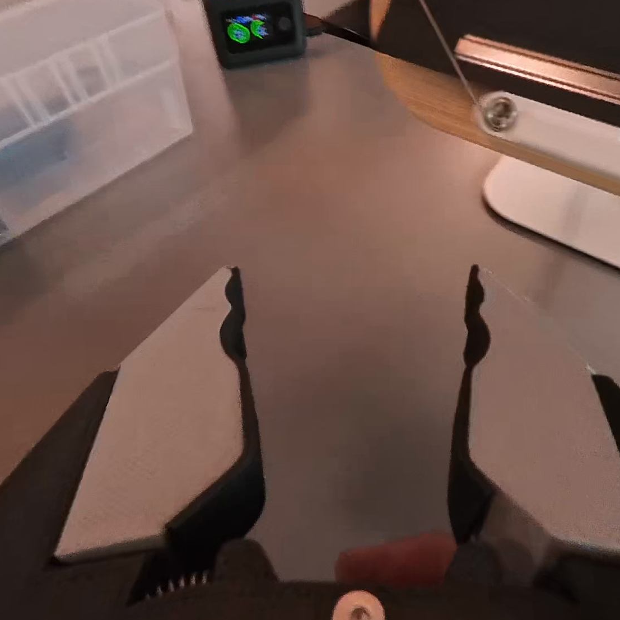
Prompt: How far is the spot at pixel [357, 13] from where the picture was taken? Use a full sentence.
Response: Measured from the camera, the spot at pixel [357, 13] is 42.2 centimetres away.

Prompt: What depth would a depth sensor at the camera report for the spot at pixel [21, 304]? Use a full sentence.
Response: The spot at pixel [21, 304] lies at roughly 25.4 centimetres from the camera.

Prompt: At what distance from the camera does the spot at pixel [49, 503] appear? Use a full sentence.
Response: The spot at pixel [49, 503] appears at a camera distance of 7.0 centimetres.

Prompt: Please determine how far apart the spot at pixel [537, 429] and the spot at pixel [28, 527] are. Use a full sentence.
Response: The Euclidean distance from the spot at pixel [537, 429] to the spot at pixel [28, 527] measures 7.9 centimetres.

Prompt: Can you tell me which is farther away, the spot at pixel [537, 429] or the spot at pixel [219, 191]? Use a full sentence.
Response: Between the spot at pixel [537, 429] and the spot at pixel [219, 191], the object deeper in the scene is the spot at pixel [219, 191].

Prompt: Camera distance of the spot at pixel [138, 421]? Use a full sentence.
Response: Looking through the camera, the spot at pixel [138, 421] is about 8.3 centimetres away.

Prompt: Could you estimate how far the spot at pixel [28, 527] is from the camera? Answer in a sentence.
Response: The camera's distance to the spot at pixel [28, 527] comes out to 6.7 centimetres.

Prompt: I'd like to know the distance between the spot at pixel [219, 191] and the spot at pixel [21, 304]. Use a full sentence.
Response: distance from the spot at pixel [219, 191] to the spot at pixel [21, 304] is roughly 12.4 centimetres

